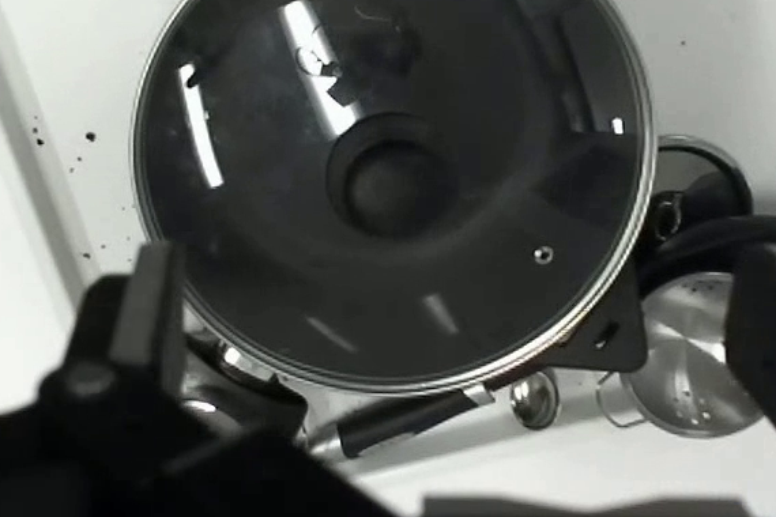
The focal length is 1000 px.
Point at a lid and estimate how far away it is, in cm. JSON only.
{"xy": [392, 142], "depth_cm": 48.2}
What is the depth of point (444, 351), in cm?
49.8
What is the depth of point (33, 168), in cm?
60.5
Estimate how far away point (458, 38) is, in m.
0.489
